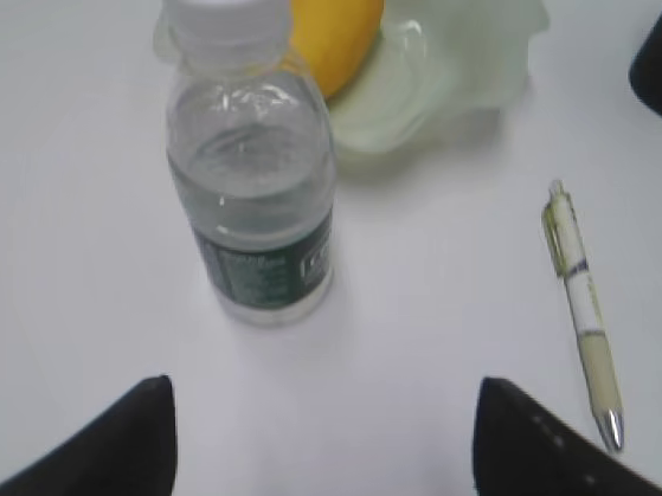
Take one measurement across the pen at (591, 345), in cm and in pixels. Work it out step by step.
True size: about 14.0 cm
Endpoints: (550, 186), (619, 450)
Size in pixels = sqrt((619 - 550)^2 + (450 - 186)^2) = 273 px
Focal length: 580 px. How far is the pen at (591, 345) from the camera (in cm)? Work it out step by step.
Depth = focal length * true size / size in pixels = 580 * 14.0 / 273 = 29.7 cm
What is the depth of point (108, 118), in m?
0.350
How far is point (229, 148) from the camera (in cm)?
18.3
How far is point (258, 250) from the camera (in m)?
0.215
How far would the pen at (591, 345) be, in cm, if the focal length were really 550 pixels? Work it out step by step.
Depth = focal length * true size / size in pixels = 550 * 14.0 / 273 = 28.2 cm
